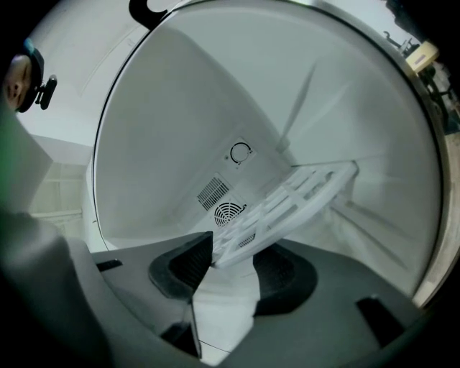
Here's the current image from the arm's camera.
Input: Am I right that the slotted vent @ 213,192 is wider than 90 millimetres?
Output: no
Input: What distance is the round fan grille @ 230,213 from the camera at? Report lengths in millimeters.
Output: roughly 248 millimetres
